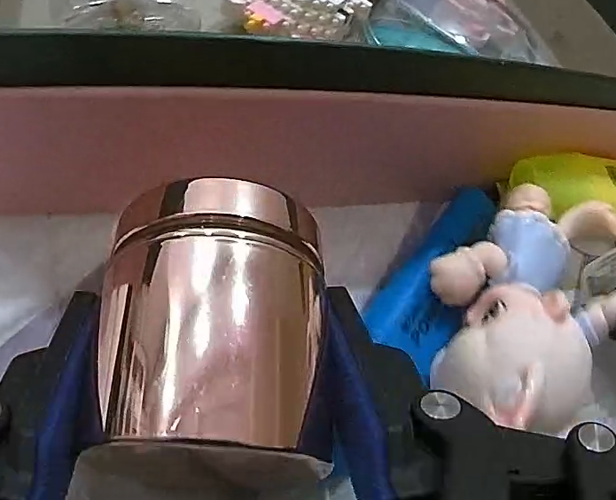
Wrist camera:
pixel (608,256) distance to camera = 14.1 centimeters
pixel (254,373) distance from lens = 8.6 centimeters
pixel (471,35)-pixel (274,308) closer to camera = pixel (274,308)
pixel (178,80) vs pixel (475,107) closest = pixel (178,80)
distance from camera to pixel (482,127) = 14.9 centimeters
